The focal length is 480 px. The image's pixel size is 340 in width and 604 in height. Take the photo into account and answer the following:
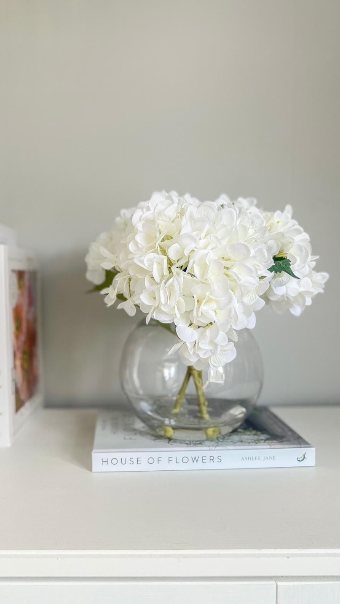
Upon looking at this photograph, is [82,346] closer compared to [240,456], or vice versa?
[240,456]

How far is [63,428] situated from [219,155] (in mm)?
646

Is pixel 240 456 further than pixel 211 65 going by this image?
No

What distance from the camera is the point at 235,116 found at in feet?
3.40

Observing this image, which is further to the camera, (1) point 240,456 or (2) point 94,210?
(2) point 94,210

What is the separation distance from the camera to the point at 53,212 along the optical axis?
1.04 metres

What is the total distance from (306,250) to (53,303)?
0.58 m

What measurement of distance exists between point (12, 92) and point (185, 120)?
0.37 m

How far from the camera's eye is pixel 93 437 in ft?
2.84

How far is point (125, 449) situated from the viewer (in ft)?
2.40

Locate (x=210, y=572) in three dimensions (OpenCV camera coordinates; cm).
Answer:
(4, 29, 52)

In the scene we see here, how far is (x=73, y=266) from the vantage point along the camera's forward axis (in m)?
1.05

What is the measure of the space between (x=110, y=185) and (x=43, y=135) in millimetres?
174

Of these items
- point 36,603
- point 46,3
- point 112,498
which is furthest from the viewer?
point 46,3

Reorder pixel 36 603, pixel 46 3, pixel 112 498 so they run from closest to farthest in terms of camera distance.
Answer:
1. pixel 36 603
2. pixel 112 498
3. pixel 46 3

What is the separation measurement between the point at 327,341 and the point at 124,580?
722 millimetres

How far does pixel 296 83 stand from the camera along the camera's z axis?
3.40ft

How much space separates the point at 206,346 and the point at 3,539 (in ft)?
1.05

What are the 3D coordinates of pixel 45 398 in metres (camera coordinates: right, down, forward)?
(-0.28, 0.22, 1.08)

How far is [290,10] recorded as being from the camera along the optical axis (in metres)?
1.02

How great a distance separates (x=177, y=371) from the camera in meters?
0.82

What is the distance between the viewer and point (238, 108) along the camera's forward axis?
104cm

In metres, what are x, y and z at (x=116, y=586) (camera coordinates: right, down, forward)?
(-0.06, 0.31, 0.53)
